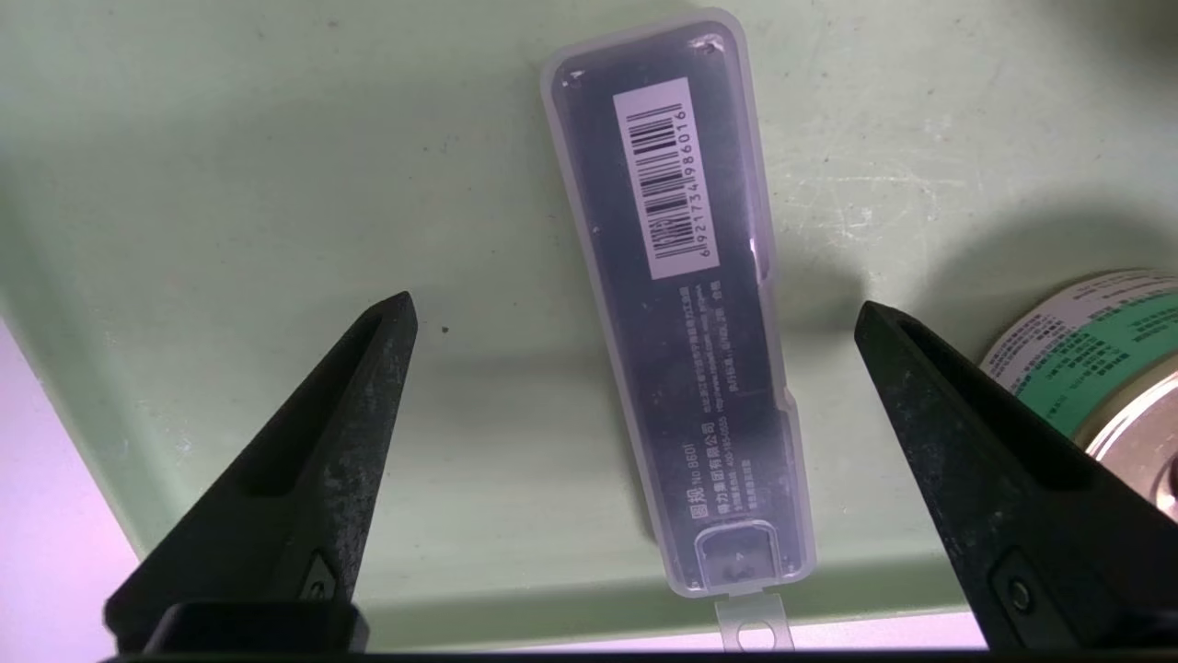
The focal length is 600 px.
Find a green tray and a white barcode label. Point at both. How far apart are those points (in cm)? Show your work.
Green tray: at (280, 162), depth ≈ 12.2 cm
White barcode label: at (656, 116), depth ≈ 10.3 cm
Offset across the image ≈ 7.6 cm
Depth offset = 12.2 - 10.3 = 1.9 cm
Total distance = sqrt(offset across the image^2 + depth offset^2) = sqrt(7.6^2 + 1.9^2) = 7.8 cm
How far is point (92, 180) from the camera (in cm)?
12.5
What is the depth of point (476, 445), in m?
0.147
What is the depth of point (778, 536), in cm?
13.7
